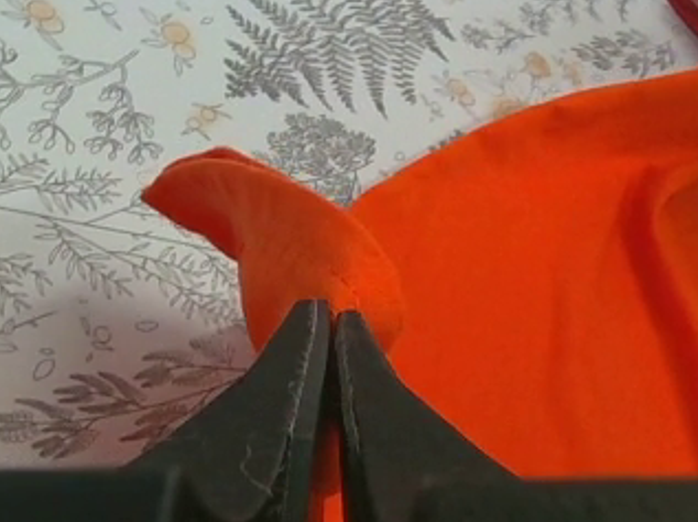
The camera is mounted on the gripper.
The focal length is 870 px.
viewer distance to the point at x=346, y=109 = 41 cm
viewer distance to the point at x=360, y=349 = 12 cm
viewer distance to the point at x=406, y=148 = 41 cm
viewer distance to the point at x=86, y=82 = 34 cm
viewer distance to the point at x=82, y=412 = 28 cm
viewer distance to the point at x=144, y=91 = 35 cm
